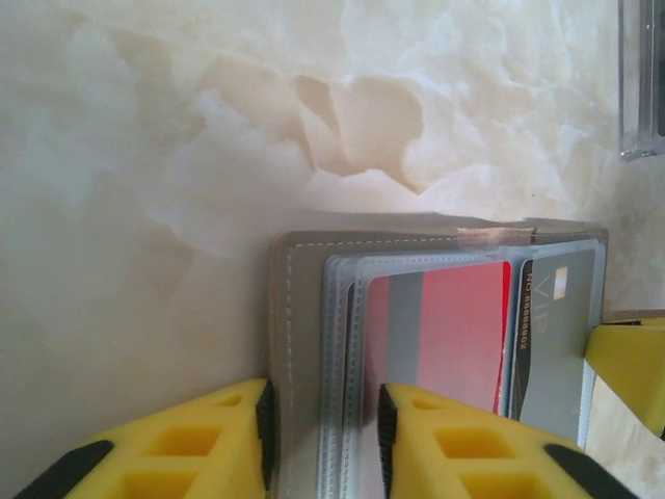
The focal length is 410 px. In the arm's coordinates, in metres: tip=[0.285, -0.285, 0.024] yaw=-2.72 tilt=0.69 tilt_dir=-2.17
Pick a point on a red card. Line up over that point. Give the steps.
Red card: at (447, 333)
Spot straight below the gripper: (325, 399)
Gap right in the image ~ 0.041 m
Gap up in the image ~ 0.009 m
Image right, in the arm's axes = (cos(yaw), sin(yaw)) = (cos(-2.72), sin(-2.72)) = (-0.912, -0.409)
Image up, in the arm's axes = (-sin(yaw), cos(yaw)) = (0.409, -0.912)
Move = gap right * image right + gap up * image up = 0.041 * (-0.912, -0.409) + 0.009 * (0.409, -0.912) = (-0.034, -0.025) m
Target = tip + move = (0.285, -0.285) + (-0.034, -0.025) = (0.251, -0.310) m
Length of the move = sqrt((-0.034)**2 + (-0.025)**2) = 0.042 m
Lined up before moving (within 0.02 m)? 0.042 >= 0.02, so no
